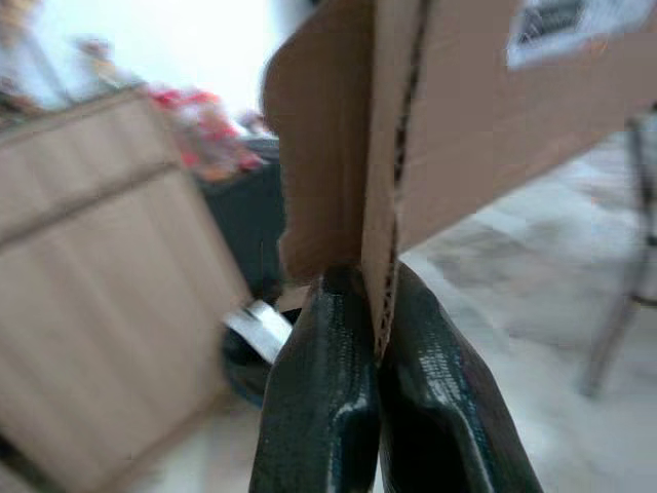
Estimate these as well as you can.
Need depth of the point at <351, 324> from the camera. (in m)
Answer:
I'd say 0.064 m.
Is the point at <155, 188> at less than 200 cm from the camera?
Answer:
Yep.
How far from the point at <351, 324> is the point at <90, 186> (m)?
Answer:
I'd say 0.908 m.
